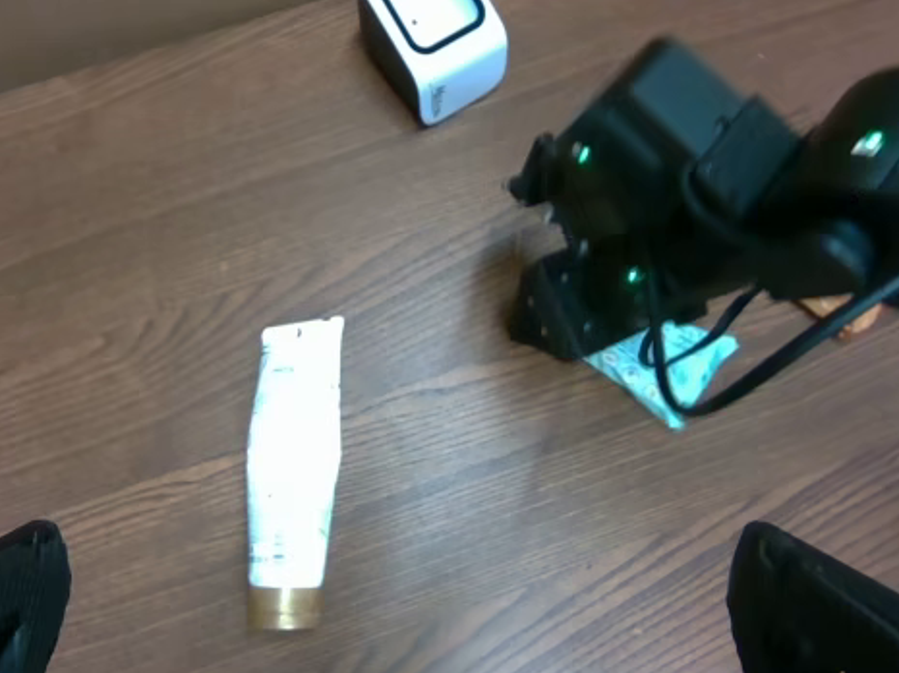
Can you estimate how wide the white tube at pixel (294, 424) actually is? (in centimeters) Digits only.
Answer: 6.2
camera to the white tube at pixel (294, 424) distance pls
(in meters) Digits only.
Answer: 0.447
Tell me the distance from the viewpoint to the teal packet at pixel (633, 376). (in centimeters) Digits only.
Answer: 47.7
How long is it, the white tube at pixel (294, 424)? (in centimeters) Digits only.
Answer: 21.5
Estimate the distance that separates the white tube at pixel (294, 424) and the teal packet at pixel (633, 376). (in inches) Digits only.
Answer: 10.1
